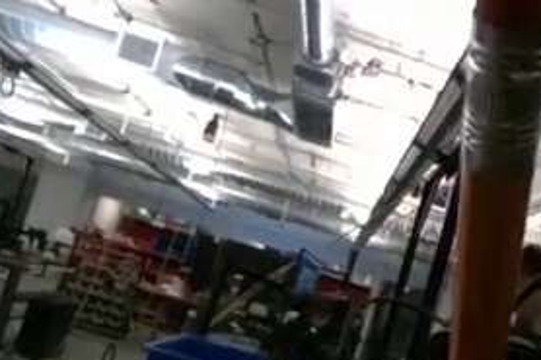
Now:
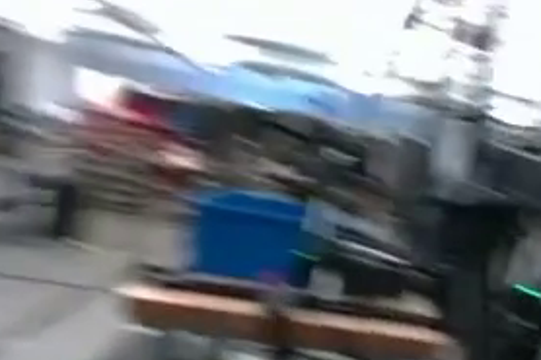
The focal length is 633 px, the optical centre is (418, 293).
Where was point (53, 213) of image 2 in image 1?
[24, 330]
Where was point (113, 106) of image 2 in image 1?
[115, 230]
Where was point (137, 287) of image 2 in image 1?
out of view
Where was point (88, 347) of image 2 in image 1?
out of view
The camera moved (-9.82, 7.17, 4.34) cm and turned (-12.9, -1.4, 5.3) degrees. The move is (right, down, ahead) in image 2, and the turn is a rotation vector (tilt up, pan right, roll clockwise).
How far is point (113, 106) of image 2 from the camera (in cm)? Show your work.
Same point in image 1: (115, 230)
Lens distortion: small
Corrected for the turn = (115, 230) rotated by (12.9, 1.4, -5.3) degrees = (110, 111)
Disparity in y = 111 − 106 = 5 px, too small to triangulate
Depth ≈ 509.5 cm
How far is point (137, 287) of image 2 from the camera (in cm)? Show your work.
Same point in image 1: out of view, so can't triangulate
Depth ≈ 151.7 cm
